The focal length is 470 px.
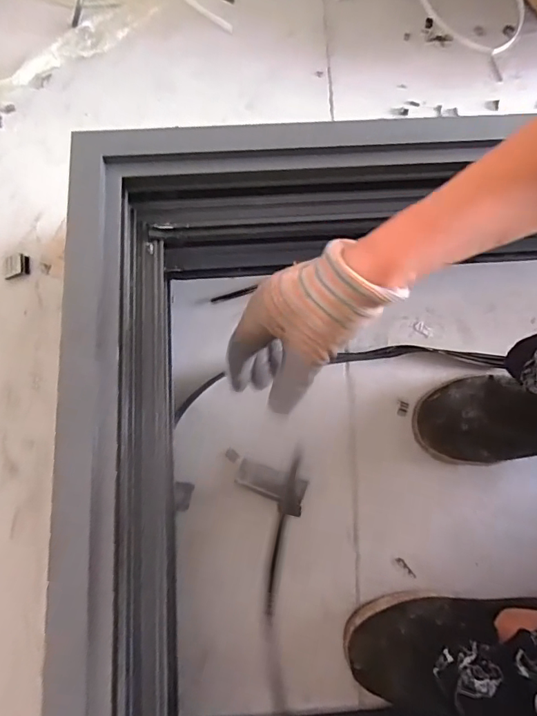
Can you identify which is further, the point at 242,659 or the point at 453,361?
the point at 453,361

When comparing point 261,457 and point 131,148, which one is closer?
point 131,148

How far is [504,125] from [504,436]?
29.8cm

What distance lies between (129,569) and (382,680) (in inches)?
10.90

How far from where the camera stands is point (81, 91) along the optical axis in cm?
65.3

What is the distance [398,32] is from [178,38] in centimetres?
33.3

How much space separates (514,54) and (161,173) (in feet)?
2.13

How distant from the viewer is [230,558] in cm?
51.8

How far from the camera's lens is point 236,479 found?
0.51m

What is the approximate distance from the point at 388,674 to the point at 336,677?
2.26 inches

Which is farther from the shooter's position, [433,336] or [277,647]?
[433,336]

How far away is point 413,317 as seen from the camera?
22.86 inches

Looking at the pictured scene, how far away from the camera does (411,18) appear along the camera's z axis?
2.296 feet

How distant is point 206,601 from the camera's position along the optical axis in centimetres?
50.6

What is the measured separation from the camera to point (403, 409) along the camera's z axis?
54.5cm

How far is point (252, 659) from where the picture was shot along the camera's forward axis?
49.3cm

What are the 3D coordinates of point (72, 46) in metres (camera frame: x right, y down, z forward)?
(-0.282, -0.448, 0.658)

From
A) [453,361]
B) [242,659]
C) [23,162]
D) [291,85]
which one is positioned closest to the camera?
[242,659]

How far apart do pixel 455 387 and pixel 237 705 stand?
1.298 feet

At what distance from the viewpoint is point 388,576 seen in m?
0.51

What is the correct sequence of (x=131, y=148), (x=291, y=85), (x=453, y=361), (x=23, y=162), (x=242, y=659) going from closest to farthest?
1. (x=131, y=148)
2. (x=242, y=659)
3. (x=453, y=361)
4. (x=23, y=162)
5. (x=291, y=85)

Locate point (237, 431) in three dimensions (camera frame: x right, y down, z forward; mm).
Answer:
(-35, 82, 529)

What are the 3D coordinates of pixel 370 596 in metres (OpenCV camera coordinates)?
(0.107, 0.249, 0.499)
